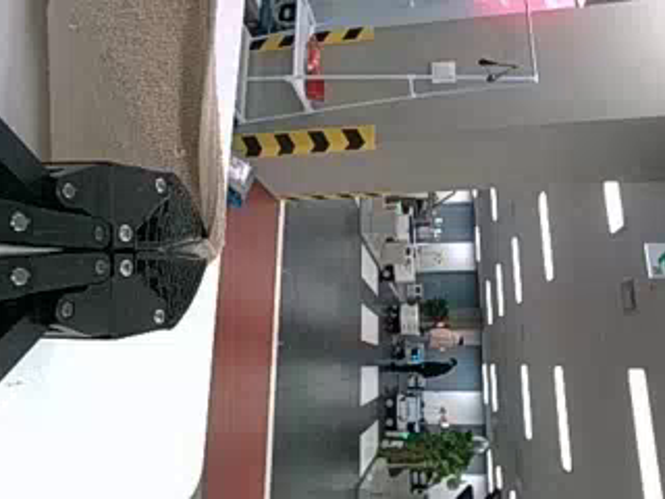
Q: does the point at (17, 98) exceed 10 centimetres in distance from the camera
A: yep
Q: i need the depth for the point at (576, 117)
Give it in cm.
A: Depth: 208.6 centimetres.
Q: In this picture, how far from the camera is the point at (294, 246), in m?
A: It's roughly 3.729 metres from the lens.
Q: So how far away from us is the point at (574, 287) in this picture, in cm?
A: It's about 513.2 centimetres away.
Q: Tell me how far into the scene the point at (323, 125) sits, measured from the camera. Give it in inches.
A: Roughly 94.5 inches from the viewpoint.
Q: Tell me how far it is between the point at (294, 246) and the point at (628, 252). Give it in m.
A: Best guess: 2.780 metres.
